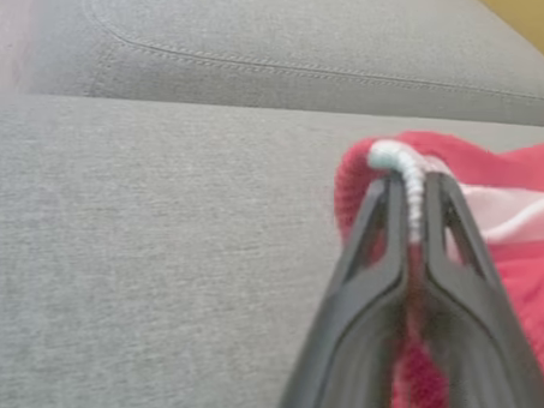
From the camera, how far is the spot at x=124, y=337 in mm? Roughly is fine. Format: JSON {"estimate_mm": 188}
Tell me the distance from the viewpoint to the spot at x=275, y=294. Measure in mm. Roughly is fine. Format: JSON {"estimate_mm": 210}
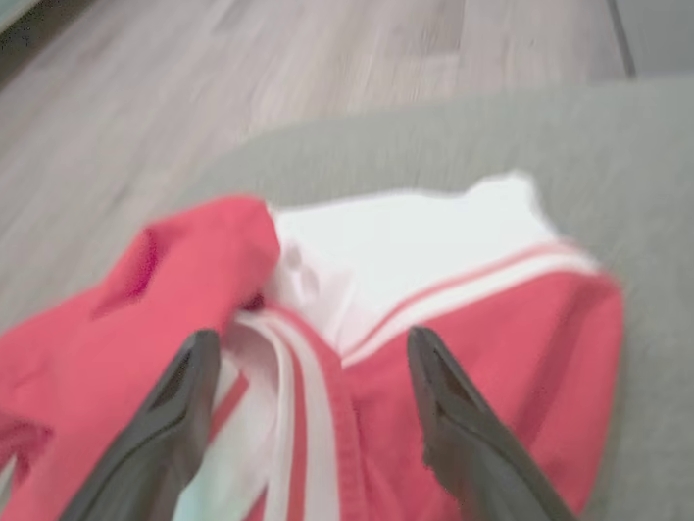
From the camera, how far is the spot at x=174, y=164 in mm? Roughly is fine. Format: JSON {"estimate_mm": 1032}
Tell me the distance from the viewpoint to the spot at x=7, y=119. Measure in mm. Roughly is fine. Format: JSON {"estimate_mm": 1424}
